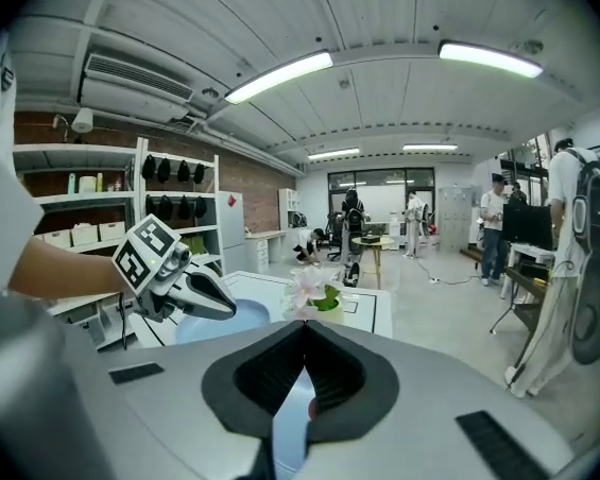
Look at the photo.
- how far is the point at (x=391, y=160) from the point at (x=245, y=118) in real life
(Unit: metres)
- 4.37 meters.
- Compute the depth of the point at (x=396, y=234) in camera coordinates. (Unit: metres)
- 4.40 meters.
- What's the spatial distance between the point at (x=177, y=277) and the point at (x=324, y=278)? (Unit: metres)
- 0.27 meters.
- Tell me the distance from the viewpoint to the point at (x=324, y=278). (Unit: metres)
- 0.34 meters.
- Estimate how far from the lens the point at (x=440, y=326) is. (Unit: metres)
- 1.20 meters.
- how far behind the point at (x=177, y=277), depth-wise, is the point at (x=245, y=118)? (Unit: metres)
- 2.25 meters.
- Can you tell how much farther the camera is from the point at (x=391, y=160) than from the point at (x=176, y=206)? (Unit: metres)
- 2.31 meters.
